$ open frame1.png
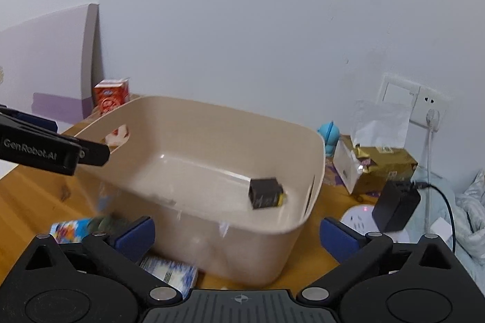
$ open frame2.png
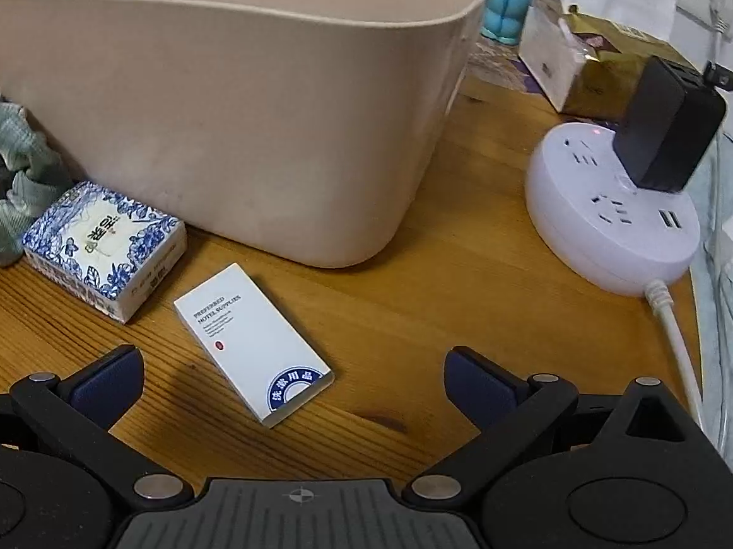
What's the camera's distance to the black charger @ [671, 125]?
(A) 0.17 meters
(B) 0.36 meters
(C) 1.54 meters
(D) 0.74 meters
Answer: A
